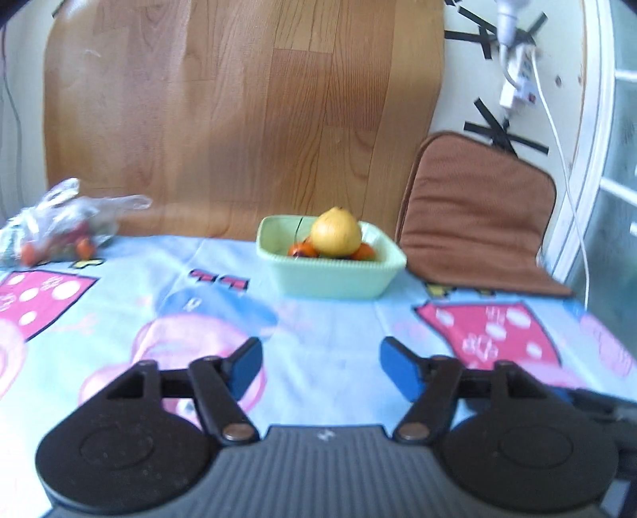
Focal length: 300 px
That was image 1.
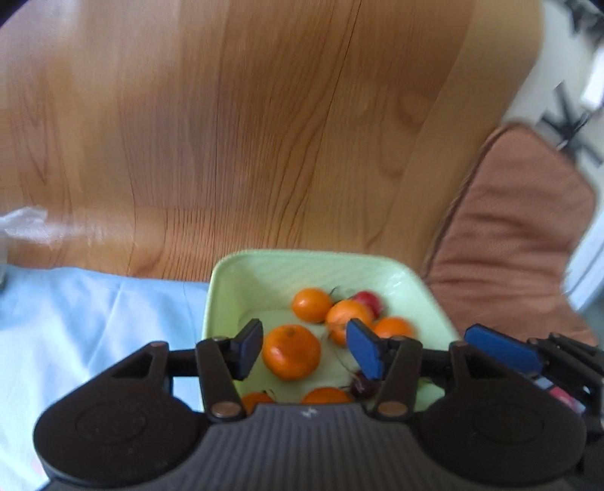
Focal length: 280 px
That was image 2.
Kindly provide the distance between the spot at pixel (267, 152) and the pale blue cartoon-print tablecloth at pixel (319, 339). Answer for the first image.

Looks like 319 mm.

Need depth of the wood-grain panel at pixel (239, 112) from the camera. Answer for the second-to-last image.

Close to 400 mm.

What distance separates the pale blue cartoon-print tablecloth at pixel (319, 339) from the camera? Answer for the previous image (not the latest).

Its depth is about 279 mm.

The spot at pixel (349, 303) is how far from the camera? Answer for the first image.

Roughly 340 mm.

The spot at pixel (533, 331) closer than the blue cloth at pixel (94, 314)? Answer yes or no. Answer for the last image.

No

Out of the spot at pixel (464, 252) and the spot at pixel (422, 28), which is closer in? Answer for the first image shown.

The spot at pixel (422, 28), by the look of it.

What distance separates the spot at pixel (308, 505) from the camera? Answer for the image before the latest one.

Looks like 39 mm.

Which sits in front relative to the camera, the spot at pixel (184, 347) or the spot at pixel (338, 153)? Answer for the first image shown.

The spot at pixel (184, 347) is closer to the camera.

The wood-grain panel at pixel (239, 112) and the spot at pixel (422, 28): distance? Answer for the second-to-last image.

The distance is about 334 mm.

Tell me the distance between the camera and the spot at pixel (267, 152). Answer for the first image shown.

Depth: 444 mm.

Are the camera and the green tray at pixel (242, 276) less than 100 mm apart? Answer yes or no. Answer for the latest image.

No

